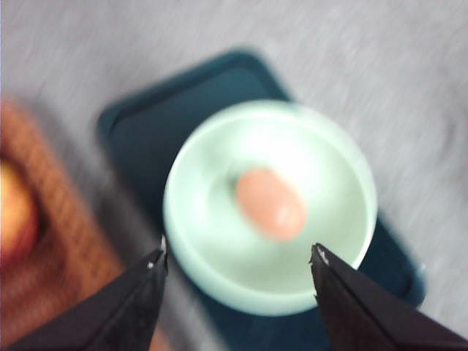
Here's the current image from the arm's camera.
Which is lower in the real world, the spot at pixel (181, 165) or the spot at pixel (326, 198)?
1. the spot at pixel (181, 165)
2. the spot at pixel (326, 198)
2. the spot at pixel (326, 198)
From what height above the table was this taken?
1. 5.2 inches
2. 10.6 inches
2. 10.6 inches
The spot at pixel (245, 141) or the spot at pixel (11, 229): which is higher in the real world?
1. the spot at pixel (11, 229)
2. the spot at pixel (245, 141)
1. the spot at pixel (11, 229)
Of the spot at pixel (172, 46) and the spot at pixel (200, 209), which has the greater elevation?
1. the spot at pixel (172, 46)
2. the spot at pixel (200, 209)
2. the spot at pixel (200, 209)
